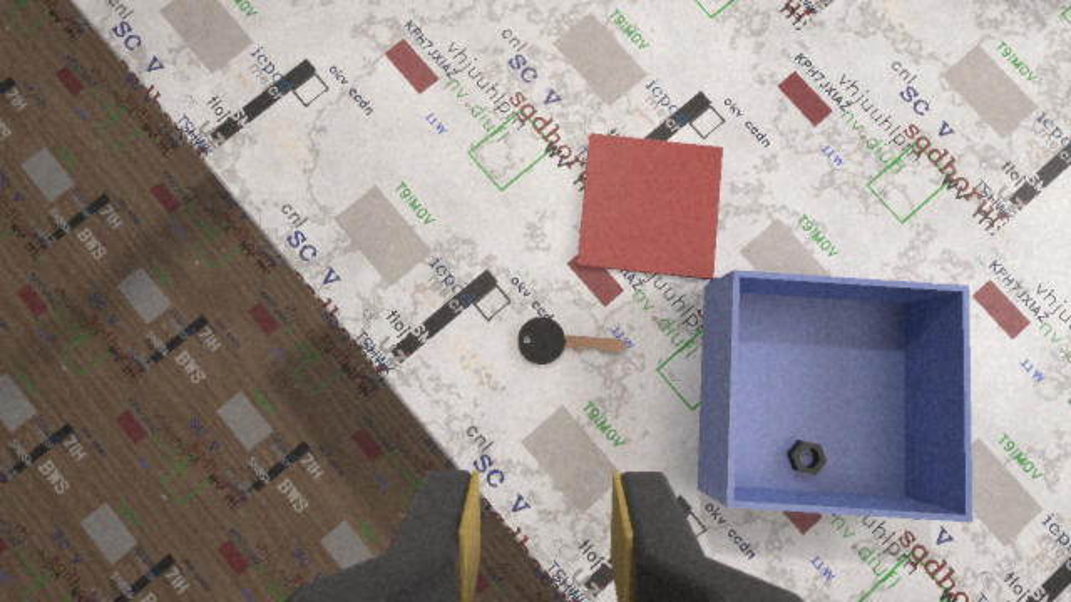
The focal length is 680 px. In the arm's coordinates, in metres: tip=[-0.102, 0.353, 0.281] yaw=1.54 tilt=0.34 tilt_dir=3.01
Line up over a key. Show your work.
Key: at (556, 341)
Where the gripper would land: (531, 431)
Offset right in the picture ~ 0.014 m
Offset up in the picture ~ 0.047 m
Picture right, in the arm's axes = (cos(yaw), sin(yaw)) = (cos(1.54), sin(1.54)) = (0.031, 1.000)
Picture up, in the arm's axes = (-sin(yaw), cos(yaw)) = (-1.000, 0.031)
Move = offset right * picture right + offset up * picture up = 0.014 * (0.031, 1.000) + 0.047 * (-1.000, 0.031) = (-0.047, 0.015) m
Goal = tip + move = (-0.102, 0.353) + (-0.047, 0.015) = (-0.149, 0.368) m
Length of the move = sqrt((-0.047)**2 + 0.015**2) = 0.049 m
Lined up before moving (within 0.02 m)? 0.049 >= 0.02, so no
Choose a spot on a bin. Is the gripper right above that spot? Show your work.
Bin: at (837, 395)
Where the gripper would land: (531, 431)
Offset right in the picture ~ 0.166 m
Offset up in the picture ~ 0.019 m
Picture right, in the arm's axes = (cos(yaw), sin(yaw)) = (cos(1.54), sin(1.54)) = (0.031, 1.000)
Picture up, in the arm's axes = (-sin(yaw), cos(yaw)) = (-1.000, 0.031)
Move = offset right * picture right + offset up * picture up = 0.166 * (0.031, 1.000) + 0.019 * (-1.000, 0.031) = (-0.014, 0.167) m
Goal = tip + move = (-0.102, 0.353) + (-0.014, 0.167) = (-0.116, 0.520) m
Length of the move = sqrt((-0.014)**2 + 0.167**2) = 0.168 m
Lined up (within 0.02 m)? 0.168 >= 0.02, so no
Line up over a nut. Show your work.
Nut: at (815, 462)
Where the gripper would land: (531, 431)
Offset right in the picture ~ 0.151 m
Offset up in the picture ~ -0.015 m
Picture right, in the arm's axes = (cos(yaw), sin(yaw)) = (cos(1.54), sin(1.54)) = (0.031, 1.000)
Picture up, in the arm's axes = (-sin(yaw), cos(yaw)) = (-1.000, 0.031)
Move = offset right * picture right + offset up * picture up = 0.151 * (0.031, 1.000) + (-0.015) * (-1.000, 0.031) = (0.020, 0.151) m
Goal = tip + move = (-0.102, 0.353) + (0.020, 0.151) = (-0.082, 0.504) m
Length of the move = sqrt(0.020**2 + 0.151**2) = 0.152 m
Lined up before moving (within 0.02 m)? 0.152 >= 0.02, so no
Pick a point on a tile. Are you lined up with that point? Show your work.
Tile: at (650, 206)
Where the gripper would land: (531, 431)
Offset right in the picture ~ 0.065 m
Offset up in the picture ~ 0.123 m
Picture right, in the arm's axes = (cos(yaw), sin(yaw)) = (cos(1.54), sin(1.54)) = (0.031, 1.000)
Picture up, in the arm's axes = (-sin(yaw), cos(yaw)) = (-1.000, 0.031)
Move = offset right * picture right + offset up * picture up = 0.065 * (0.031, 1.000) + 0.123 * (-1.000, 0.031) = (-0.121, 0.069) m
Goal = tip + move = (-0.102, 0.353) + (-0.121, 0.069) = (-0.223, 0.422) m
Length of the move = sqrt((-0.121)**2 + 0.069**2) = 0.139 m
Lined up (within 0.02 m)? 0.139 >= 0.02, so no
